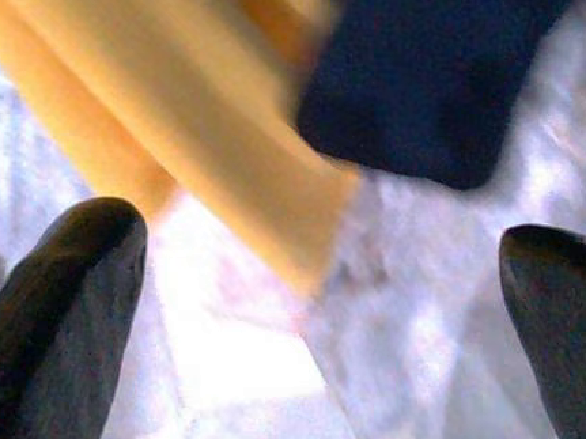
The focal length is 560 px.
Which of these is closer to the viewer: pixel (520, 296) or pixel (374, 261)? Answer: pixel (520, 296)
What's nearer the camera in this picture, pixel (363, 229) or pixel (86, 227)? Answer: pixel (86, 227)
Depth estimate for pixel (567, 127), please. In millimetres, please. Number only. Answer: 758
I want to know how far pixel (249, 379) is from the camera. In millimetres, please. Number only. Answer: 701
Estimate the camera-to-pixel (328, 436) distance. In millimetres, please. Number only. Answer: 664
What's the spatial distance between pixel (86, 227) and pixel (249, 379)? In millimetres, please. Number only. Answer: 645
